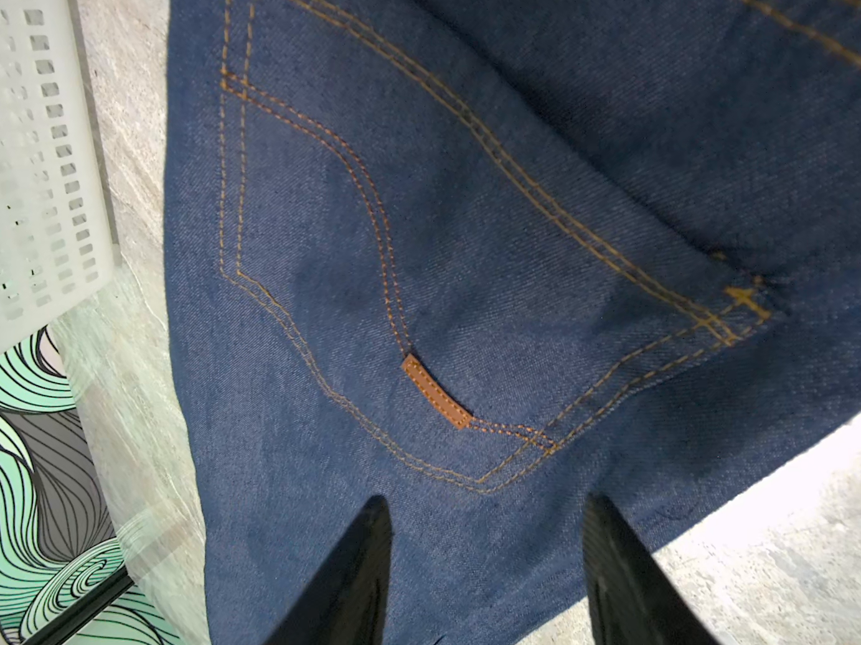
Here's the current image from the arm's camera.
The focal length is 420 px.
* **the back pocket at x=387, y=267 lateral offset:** 3 cm to the left
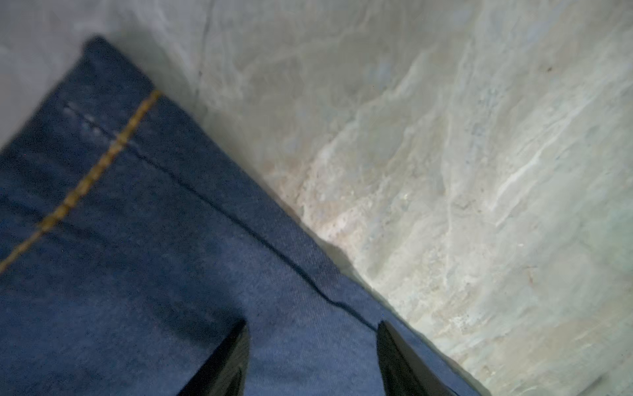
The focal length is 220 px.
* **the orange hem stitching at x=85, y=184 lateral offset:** 6 cm to the left
